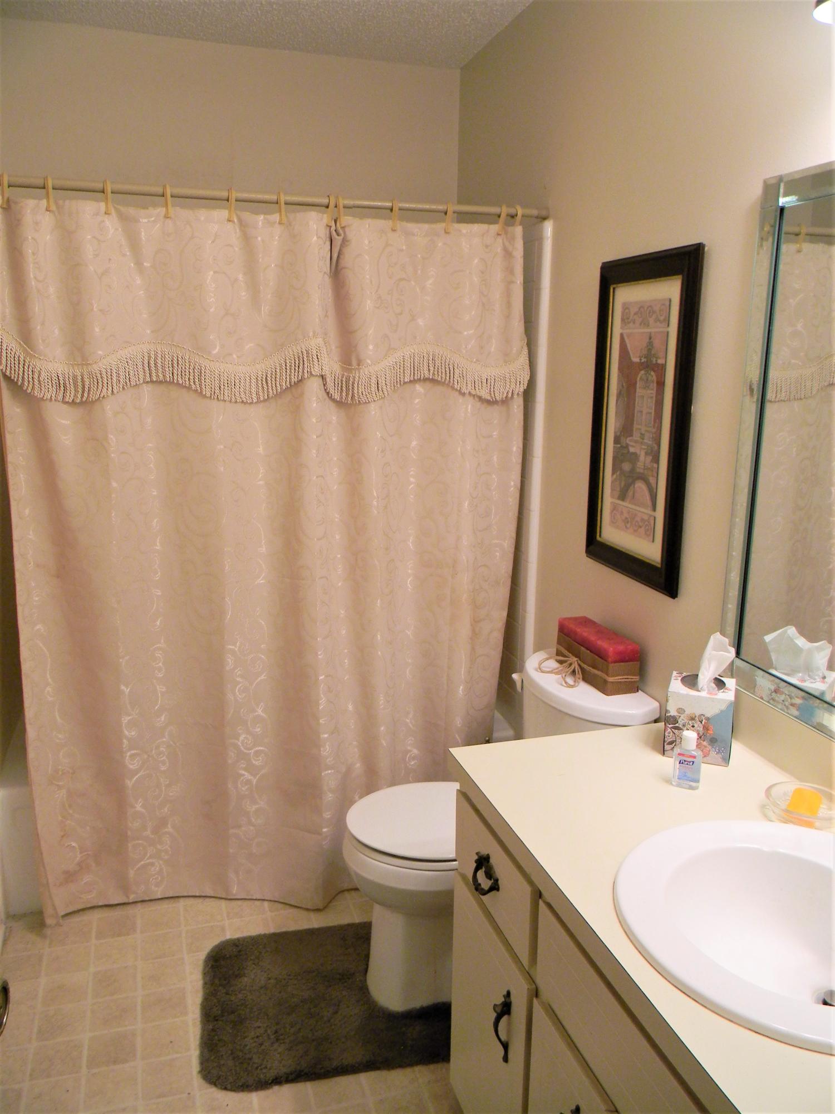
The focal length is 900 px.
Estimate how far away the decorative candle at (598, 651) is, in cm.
213.6
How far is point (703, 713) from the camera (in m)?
1.603
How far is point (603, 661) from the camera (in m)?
2.097
